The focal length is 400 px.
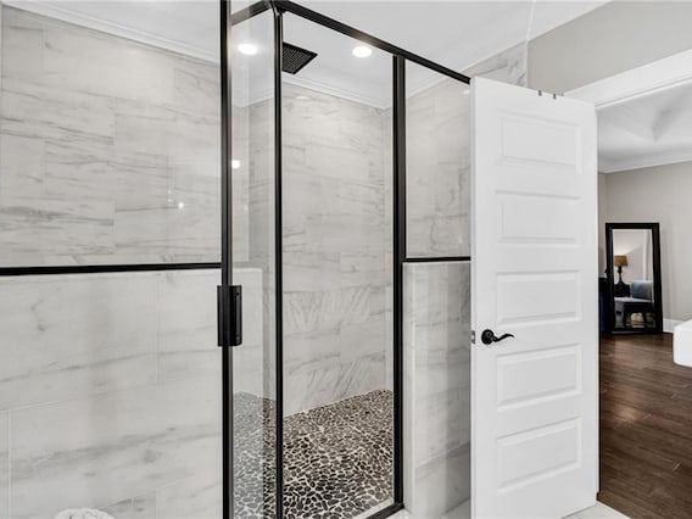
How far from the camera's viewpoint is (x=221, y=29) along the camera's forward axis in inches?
38.6

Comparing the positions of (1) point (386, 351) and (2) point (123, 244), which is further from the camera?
(1) point (386, 351)

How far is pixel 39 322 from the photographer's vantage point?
1106 mm

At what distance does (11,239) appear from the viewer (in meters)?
0.79

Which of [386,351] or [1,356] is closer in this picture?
[1,356]

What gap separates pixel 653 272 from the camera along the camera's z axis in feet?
18.3

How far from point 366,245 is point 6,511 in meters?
2.34

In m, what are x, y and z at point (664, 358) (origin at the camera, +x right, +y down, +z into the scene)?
(3.56, 1.11, 4.37)

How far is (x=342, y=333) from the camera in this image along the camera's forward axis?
2956 millimetres

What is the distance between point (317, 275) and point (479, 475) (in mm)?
1643

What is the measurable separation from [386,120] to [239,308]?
192cm

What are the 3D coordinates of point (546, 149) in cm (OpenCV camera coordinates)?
(90, -49, 177)

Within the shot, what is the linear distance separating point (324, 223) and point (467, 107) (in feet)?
3.99

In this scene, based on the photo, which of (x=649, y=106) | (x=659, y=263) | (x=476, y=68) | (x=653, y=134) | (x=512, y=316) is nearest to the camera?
(x=512, y=316)

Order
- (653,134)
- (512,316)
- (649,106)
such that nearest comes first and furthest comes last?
(512,316) < (649,106) < (653,134)

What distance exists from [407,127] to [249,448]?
1612mm

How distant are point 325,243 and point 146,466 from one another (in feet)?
5.95

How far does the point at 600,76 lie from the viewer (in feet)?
6.34

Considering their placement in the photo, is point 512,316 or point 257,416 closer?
point 257,416

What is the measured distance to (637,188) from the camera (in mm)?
5902

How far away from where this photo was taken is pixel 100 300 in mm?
1201

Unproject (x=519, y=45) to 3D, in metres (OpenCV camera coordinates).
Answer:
(1.01, -1.24, 2.31)

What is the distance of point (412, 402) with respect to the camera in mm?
1819
